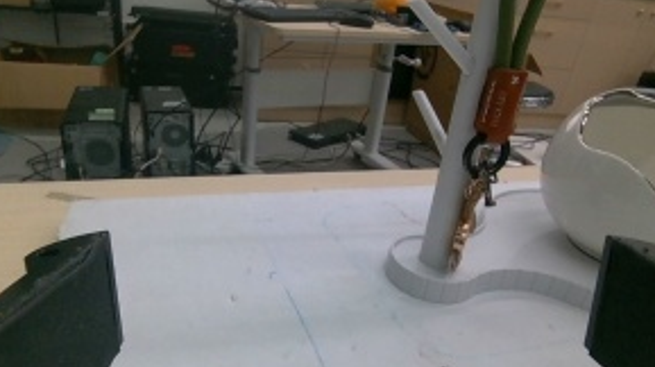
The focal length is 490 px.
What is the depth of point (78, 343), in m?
0.076
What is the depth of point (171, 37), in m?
2.504
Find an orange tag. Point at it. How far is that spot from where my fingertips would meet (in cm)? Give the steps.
Where the fingertips would meet: pixel (345, 258), depth ≈ 11.4 cm
Orange tag: pixel (495, 123), depth ≈ 25.1 cm
Forward = object depth - fingertip depth = 25.1 - 11.4 = 13.7 cm
Right of the fingertips ≈ 8.8 cm
Down from the fingertips ≈ -6.0 cm
Distance = √(forward² + right² + down²) = √(13.7² + 8.8² + (-6.0)²) = 17.4 cm
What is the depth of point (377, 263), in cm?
33.1
